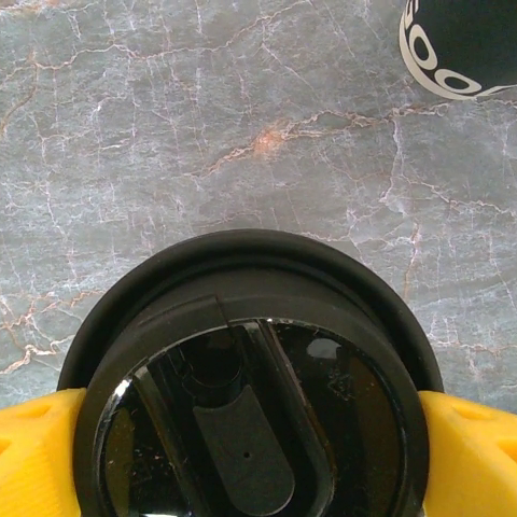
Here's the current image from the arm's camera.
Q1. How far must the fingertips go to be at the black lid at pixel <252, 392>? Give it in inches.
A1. 0.6

